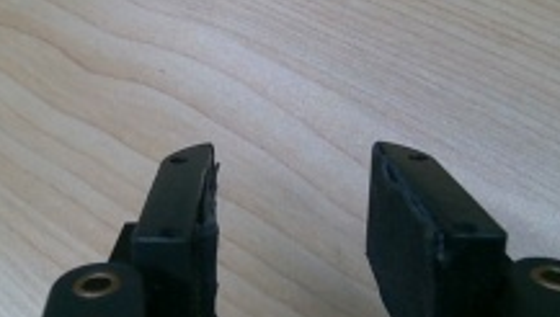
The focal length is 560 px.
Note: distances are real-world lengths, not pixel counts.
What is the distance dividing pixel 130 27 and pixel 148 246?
0.405 ft

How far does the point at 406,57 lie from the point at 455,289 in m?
0.100

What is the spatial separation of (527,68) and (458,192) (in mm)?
89

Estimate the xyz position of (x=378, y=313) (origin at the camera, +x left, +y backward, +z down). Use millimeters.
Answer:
(-23, -135, 36)

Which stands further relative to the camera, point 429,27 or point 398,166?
point 429,27

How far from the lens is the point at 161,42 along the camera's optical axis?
6.83 inches

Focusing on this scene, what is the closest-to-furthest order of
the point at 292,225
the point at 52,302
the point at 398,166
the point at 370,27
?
the point at 52,302 < the point at 398,166 < the point at 292,225 < the point at 370,27

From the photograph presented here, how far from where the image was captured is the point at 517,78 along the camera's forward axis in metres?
0.155

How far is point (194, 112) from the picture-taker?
6.38 inches

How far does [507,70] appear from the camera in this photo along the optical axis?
6.13 inches

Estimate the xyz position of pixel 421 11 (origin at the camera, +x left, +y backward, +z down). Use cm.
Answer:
(-4.1, -16.7, -4.3)

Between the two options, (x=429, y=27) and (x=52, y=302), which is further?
(x=429, y=27)

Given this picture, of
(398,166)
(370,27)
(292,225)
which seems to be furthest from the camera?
(370,27)

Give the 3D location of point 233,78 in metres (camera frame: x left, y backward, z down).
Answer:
(0.014, -0.165, -0.024)

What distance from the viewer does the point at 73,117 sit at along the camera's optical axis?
16.6 cm

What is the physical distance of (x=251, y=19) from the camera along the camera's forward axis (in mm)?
173

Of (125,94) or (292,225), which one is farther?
(125,94)

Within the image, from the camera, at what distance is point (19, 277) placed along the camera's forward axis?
5.81 inches

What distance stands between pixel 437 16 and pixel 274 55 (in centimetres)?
4.8

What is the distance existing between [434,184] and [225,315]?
0.074 metres

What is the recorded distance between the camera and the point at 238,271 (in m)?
0.142

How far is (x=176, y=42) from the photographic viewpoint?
0.173 metres

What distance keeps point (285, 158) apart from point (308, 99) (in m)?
0.019
